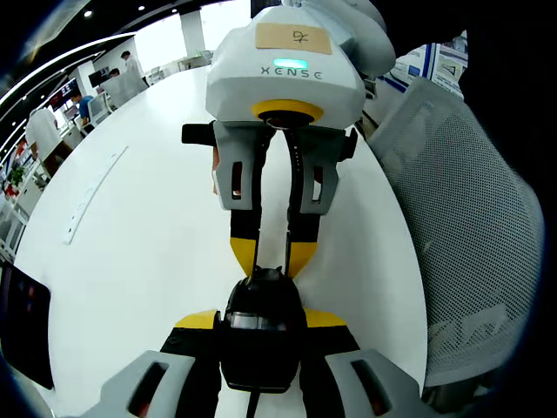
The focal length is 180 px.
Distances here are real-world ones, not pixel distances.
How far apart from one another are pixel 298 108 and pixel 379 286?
0.633ft

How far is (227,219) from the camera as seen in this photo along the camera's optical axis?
22.2cm

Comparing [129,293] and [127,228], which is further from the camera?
[127,228]

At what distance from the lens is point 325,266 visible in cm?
18.6

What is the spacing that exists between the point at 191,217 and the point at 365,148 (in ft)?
1.086

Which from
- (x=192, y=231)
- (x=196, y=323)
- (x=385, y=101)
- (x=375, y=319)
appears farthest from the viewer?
(x=385, y=101)

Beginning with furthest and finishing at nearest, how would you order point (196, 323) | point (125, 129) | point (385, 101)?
1. point (385, 101)
2. point (125, 129)
3. point (196, 323)

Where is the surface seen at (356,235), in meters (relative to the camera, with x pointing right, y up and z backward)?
(0.107, -0.018, -0.205)

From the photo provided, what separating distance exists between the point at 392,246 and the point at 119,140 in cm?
71.4

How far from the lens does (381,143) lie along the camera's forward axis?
11.66 inches

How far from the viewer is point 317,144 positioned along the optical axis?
11.4 centimetres

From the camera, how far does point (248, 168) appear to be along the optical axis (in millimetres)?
124

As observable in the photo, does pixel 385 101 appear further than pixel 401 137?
Yes

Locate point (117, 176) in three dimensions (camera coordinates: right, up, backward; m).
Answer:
(-0.325, 0.096, -0.293)

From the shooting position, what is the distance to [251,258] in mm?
148

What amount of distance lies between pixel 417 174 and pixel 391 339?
0.831 ft

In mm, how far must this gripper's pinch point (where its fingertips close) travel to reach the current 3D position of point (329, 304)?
79

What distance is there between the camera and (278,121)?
2.82 inches

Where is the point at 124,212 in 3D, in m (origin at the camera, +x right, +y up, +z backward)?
(-0.234, 0.013, -0.235)

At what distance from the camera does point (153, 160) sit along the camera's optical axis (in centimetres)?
30.6

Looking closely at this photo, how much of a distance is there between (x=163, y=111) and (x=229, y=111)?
61.8cm

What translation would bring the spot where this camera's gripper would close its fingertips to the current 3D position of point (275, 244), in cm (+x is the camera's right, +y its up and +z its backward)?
(0.5, 3.3, -8.7)

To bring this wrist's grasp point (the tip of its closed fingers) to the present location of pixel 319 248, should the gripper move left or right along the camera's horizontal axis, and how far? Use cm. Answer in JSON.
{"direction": "right", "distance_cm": 5.4}

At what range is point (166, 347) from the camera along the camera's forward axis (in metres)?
0.056

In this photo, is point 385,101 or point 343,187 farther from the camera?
point 385,101

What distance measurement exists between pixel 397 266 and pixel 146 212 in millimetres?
348

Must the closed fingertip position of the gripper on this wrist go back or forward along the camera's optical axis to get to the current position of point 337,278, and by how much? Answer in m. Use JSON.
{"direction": "forward", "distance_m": 0.063}
